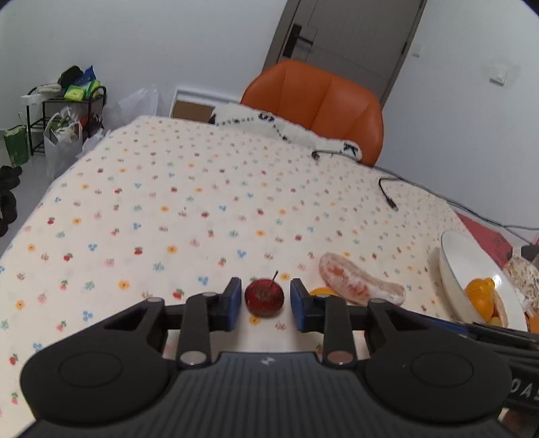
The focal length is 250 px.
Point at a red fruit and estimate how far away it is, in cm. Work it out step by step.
Location: (264, 297)
Edges: (264, 278), (264, 316)
Apparent span = 316 − 278 = 38 px
Real span ≈ 2.5 cm
Depth = focal length × real span / apparent span = 250 × 2.5 / 38 = 16.4 cm
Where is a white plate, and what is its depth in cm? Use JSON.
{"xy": [463, 260], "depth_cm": 28.8}
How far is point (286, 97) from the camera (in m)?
0.749
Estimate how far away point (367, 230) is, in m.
0.286
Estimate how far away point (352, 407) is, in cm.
4.1
